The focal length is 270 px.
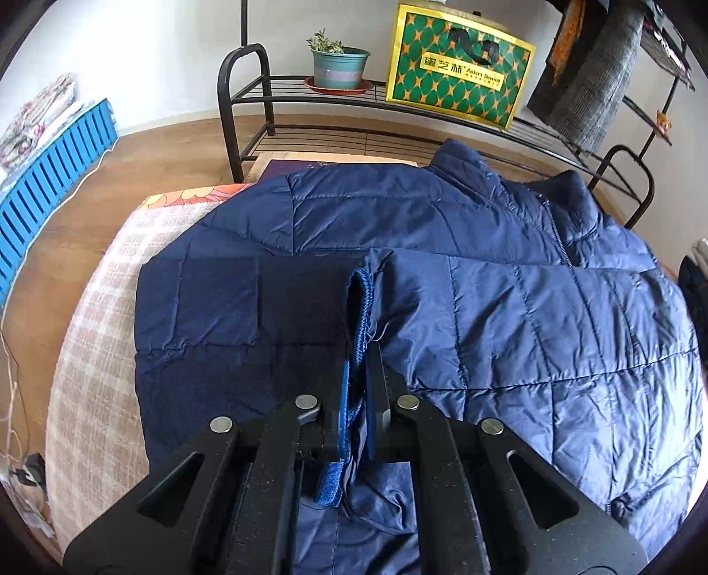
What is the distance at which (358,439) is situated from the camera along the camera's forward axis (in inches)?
3.91

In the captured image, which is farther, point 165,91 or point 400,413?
point 165,91

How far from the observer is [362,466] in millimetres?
94

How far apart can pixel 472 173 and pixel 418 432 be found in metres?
0.239

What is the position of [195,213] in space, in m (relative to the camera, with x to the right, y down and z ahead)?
(-0.155, -0.066, 0.229)

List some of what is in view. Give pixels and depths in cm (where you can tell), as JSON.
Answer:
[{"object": "black metal rack", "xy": [248, 102], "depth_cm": 56.9}, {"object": "navy quilted jacket", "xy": [509, 310], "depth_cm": 14.5}, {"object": "green-yellow bag", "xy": [460, 67], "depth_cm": 45.4}, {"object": "pink checked blanket", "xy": [89, 345]}, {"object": "blue slatted crate", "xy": [53, 186]}, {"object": "potted plant", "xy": [339, 67], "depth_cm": 52.8}]

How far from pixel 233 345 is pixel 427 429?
105 millimetres

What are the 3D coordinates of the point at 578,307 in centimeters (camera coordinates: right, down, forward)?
(16.0, 1.9, 14.7)

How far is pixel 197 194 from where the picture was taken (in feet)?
0.825

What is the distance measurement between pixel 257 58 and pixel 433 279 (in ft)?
3.947

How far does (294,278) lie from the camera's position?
159mm

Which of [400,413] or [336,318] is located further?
[336,318]

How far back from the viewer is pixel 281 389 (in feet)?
0.387

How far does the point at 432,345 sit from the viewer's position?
130 mm

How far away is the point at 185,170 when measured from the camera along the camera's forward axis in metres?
0.791

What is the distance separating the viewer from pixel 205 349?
0.126 metres

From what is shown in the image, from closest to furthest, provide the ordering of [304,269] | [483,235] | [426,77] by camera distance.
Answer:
[304,269] → [483,235] → [426,77]

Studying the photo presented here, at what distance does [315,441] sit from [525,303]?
0.148m
